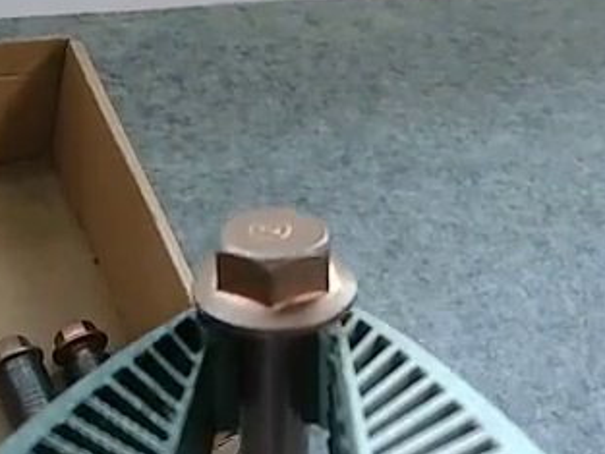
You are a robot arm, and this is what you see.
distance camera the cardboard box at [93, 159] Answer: 36.7 centimeters
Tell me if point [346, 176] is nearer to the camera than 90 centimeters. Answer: yes
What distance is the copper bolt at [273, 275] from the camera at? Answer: 11.3 centimeters
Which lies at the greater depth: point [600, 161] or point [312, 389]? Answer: point [600, 161]
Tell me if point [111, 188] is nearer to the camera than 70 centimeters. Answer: yes
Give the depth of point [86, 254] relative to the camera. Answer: 38.1 centimeters
